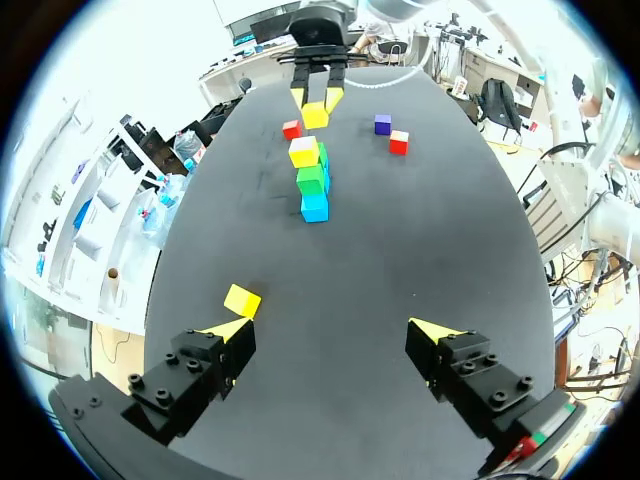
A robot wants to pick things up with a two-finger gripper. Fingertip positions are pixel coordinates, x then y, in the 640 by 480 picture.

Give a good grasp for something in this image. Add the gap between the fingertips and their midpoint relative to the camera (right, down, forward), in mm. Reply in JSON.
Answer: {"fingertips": [[384, 144], [412, 149]], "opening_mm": 50, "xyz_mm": [122, -172, 328]}

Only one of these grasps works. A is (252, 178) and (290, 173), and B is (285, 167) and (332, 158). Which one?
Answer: B

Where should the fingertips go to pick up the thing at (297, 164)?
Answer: [[279, 175], [337, 167]]

